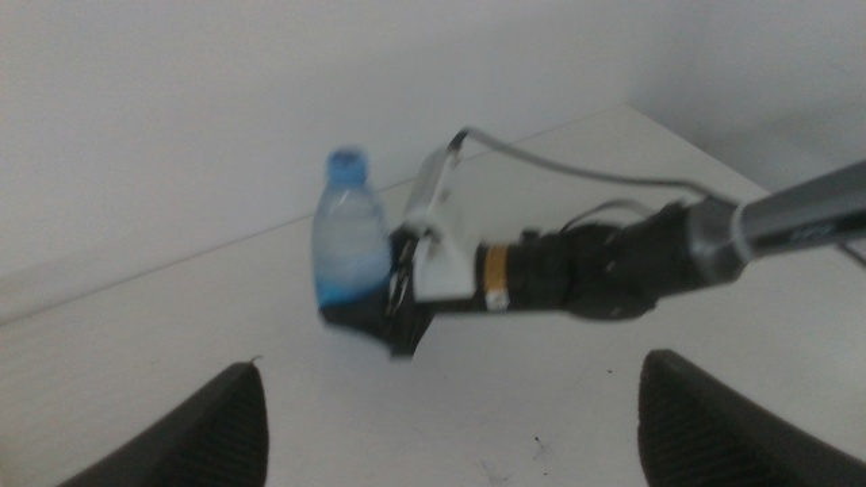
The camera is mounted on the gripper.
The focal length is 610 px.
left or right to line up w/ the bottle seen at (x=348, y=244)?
left

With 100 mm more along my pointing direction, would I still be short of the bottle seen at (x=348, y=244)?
Yep

